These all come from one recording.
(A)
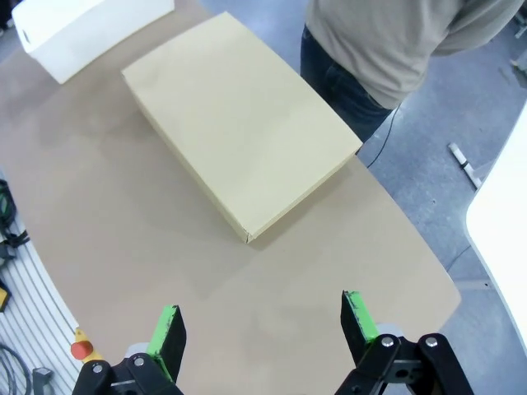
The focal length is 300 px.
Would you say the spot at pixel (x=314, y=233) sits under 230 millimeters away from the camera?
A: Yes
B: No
B
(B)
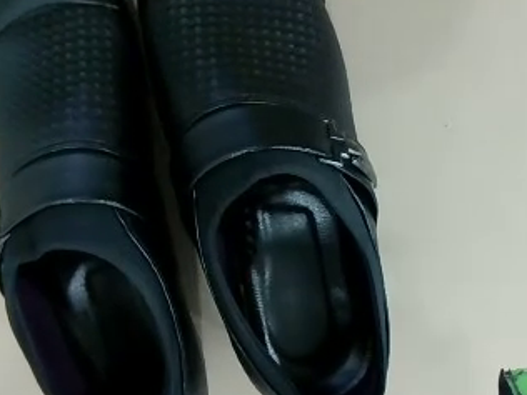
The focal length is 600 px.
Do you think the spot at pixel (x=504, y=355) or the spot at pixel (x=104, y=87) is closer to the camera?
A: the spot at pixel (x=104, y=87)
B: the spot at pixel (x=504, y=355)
A
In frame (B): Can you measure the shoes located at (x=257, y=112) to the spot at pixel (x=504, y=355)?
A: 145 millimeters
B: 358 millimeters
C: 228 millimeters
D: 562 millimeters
C
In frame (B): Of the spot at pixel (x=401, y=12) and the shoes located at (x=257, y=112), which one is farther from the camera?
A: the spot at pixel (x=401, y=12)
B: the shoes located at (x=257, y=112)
A
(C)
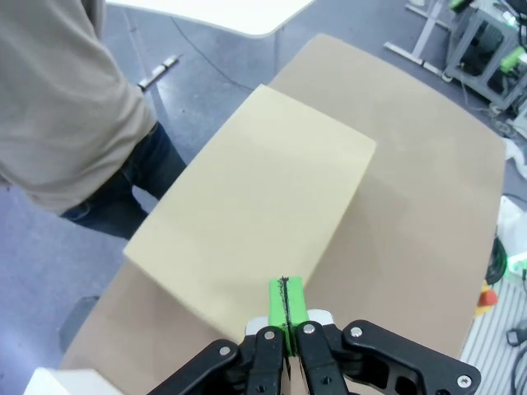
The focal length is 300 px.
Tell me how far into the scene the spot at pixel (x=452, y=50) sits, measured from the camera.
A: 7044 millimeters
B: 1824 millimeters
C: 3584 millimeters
B
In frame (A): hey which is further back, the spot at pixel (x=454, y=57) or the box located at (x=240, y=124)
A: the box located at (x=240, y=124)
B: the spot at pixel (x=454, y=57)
B
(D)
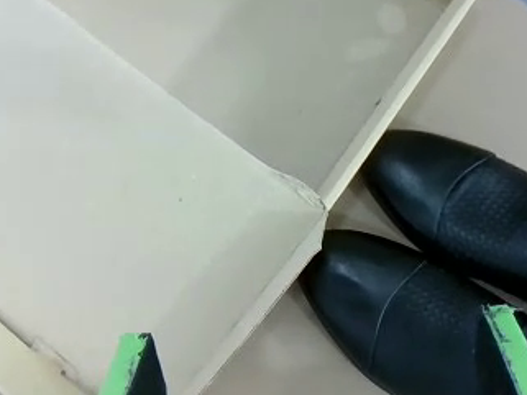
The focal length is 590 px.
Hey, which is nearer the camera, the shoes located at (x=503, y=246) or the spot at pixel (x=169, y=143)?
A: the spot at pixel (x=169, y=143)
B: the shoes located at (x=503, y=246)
A
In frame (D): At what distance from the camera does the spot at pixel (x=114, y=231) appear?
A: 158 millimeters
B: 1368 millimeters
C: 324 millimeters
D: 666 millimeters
C
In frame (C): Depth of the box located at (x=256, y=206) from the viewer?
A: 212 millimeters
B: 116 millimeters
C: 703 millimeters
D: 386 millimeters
D
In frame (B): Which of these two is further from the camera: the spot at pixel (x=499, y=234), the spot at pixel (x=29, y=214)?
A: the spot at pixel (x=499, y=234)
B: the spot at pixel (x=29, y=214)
A
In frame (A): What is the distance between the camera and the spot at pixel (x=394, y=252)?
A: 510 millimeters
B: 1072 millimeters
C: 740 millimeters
A
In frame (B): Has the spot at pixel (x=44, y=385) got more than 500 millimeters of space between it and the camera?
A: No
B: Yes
A
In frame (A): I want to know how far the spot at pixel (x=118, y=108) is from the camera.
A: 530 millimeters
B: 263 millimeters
A
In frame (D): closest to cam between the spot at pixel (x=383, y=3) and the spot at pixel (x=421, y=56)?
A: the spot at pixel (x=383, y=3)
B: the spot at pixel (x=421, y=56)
B
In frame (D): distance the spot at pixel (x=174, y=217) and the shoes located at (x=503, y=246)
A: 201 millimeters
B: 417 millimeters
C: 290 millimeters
A
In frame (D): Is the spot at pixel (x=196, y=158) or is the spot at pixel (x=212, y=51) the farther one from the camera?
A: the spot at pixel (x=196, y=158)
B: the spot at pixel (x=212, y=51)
B
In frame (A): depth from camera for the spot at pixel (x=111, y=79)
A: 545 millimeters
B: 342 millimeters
A
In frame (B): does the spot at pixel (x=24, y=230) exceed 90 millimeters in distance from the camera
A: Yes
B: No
A
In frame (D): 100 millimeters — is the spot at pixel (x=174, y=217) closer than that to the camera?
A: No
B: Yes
A
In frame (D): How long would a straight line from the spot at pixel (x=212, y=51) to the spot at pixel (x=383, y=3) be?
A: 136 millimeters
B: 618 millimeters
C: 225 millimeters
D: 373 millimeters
A
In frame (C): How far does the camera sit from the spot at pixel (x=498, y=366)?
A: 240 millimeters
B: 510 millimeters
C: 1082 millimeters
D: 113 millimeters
B
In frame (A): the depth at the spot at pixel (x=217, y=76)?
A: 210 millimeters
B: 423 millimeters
B
